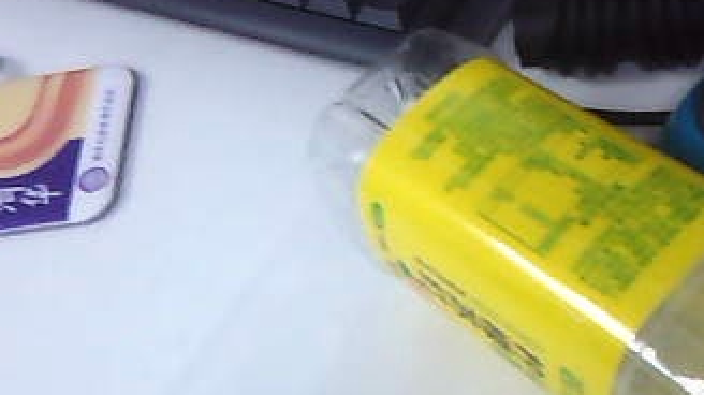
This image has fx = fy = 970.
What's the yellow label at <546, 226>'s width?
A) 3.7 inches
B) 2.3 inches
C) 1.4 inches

B

